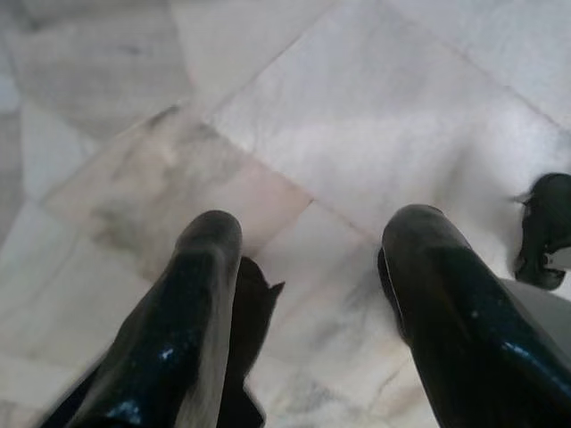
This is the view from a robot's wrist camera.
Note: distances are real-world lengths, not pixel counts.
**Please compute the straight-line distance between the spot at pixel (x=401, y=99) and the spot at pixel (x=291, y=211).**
Approx. 0.250 m.

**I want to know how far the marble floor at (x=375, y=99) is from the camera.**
Approx. 0.569 m.

